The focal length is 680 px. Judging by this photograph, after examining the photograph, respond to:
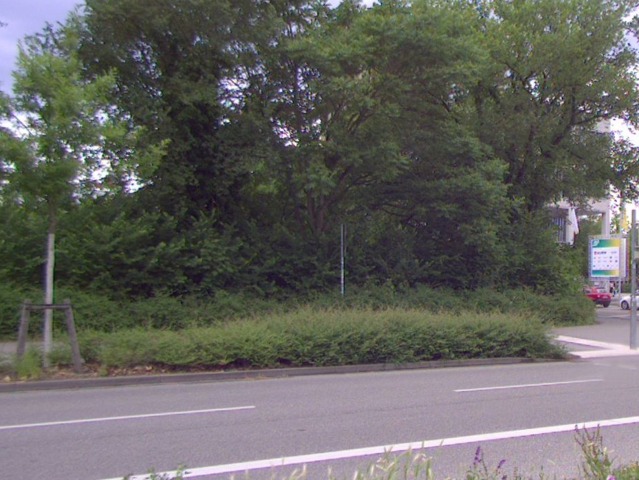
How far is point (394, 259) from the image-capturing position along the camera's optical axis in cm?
2146

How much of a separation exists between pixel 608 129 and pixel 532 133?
555 cm

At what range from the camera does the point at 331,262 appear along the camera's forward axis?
21330 millimetres

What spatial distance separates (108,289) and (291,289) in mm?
4968

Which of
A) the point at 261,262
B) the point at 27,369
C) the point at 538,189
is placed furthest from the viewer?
the point at 538,189

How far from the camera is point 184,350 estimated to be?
39.9ft

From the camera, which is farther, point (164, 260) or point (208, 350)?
point (164, 260)

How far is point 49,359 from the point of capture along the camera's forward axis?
11832mm

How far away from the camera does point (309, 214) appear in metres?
24.4

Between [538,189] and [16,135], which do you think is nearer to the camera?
[16,135]

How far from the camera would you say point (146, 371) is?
11.5 metres

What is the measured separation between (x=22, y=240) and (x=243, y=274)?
5.54 meters

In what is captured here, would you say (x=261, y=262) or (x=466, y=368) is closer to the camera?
(x=466, y=368)

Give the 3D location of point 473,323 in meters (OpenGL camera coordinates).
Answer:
(3.23, -1.68, -13.89)

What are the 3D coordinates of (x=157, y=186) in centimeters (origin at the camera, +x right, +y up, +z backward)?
(-409, 130, -1869)

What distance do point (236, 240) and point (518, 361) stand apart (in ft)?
31.3

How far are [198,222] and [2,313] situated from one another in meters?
5.29

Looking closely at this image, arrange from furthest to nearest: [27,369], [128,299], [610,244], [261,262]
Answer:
[610,244] → [261,262] → [128,299] → [27,369]

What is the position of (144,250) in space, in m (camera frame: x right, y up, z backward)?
(-4.56, -0.29, -19.27)

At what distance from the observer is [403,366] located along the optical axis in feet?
40.9

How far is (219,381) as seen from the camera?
35.3 feet

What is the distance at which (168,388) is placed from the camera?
33.8 ft

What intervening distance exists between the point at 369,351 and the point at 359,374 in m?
1.84
